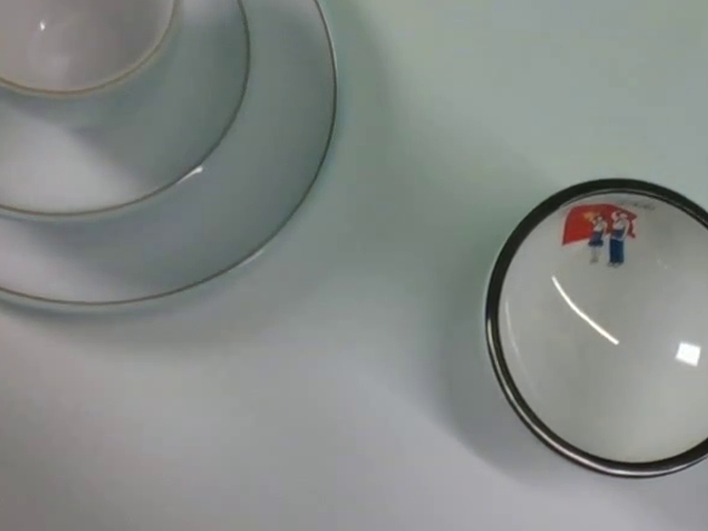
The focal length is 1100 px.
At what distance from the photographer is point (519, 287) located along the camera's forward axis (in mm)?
411

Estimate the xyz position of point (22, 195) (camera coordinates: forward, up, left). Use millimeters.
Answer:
(424, 25, 118)

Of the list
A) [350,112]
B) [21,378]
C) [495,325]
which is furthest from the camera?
[350,112]

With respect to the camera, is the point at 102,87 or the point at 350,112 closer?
the point at 102,87

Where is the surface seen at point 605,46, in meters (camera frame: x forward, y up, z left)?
(0.482, 0.098, -0.111)

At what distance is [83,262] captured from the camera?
0.421m

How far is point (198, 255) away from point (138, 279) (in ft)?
0.074

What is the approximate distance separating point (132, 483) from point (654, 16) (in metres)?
0.297

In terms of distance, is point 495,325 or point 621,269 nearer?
point 495,325

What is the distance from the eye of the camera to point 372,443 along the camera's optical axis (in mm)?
433

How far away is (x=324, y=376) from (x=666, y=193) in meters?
0.151

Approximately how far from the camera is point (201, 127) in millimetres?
438

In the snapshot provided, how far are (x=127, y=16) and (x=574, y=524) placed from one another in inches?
10.23

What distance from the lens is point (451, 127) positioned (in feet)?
1.522

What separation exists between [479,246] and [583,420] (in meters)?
0.087

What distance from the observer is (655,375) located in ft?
1.383

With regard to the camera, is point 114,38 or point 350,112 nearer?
point 114,38

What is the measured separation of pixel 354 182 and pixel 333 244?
0.090ft

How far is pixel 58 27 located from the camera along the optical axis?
42.5 cm

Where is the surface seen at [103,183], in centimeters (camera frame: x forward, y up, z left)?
(43.2, 3.0, 9.2)

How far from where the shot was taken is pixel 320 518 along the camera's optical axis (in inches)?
16.72

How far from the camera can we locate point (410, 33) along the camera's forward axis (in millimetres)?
470

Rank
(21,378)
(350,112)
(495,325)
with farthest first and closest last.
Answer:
(350,112), (21,378), (495,325)
